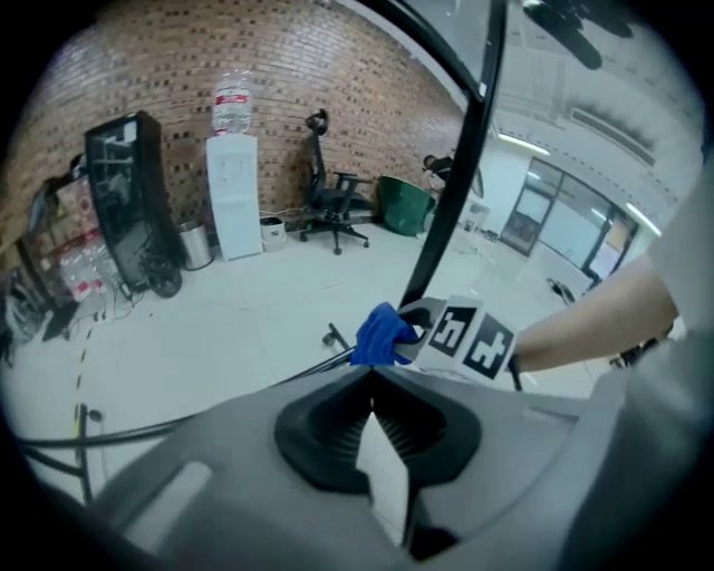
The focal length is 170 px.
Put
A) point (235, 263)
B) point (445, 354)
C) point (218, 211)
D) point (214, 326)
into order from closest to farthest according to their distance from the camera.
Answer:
point (445, 354), point (214, 326), point (218, 211), point (235, 263)

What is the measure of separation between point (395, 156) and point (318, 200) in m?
1.486

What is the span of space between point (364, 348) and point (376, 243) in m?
1.525

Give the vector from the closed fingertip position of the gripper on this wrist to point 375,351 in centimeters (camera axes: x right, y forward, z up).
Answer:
(0.9, 14.3, -5.1)

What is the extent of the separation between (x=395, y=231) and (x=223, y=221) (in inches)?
71.34

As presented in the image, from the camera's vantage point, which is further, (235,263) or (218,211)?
(235,263)

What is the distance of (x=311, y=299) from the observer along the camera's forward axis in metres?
0.896

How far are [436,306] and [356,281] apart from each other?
894 mm

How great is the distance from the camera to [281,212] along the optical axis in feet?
4.584

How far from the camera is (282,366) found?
1.898 feet

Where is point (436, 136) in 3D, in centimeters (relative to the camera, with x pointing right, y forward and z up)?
(117.6, 211.3, 242.1)

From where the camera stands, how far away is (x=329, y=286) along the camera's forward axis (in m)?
1.015

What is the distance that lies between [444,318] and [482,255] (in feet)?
9.161

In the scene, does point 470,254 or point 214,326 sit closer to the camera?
point 214,326

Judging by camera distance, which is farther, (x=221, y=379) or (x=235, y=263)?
(x=235, y=263)

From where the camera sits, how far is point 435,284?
132.2 centimetres

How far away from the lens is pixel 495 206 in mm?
3466

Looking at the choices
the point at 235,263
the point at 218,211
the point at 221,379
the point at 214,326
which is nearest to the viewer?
the point at 221,379

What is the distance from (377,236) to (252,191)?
1302 millimetres

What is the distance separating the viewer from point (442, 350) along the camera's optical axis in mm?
140

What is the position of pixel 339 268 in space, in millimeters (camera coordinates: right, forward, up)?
(-175, 1192, 119)

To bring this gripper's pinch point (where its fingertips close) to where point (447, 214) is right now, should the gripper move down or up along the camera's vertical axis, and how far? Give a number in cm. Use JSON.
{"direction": "up", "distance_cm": 15.7}

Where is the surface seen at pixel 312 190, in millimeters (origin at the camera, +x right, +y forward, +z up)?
(-375, 1117, 693)

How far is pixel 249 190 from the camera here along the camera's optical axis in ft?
2.755

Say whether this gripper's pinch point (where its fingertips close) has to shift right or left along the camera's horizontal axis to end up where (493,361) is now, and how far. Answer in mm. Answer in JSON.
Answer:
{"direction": "right", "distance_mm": 109}

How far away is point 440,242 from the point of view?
25.0cm

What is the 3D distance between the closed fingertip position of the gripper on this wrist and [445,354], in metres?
0.067
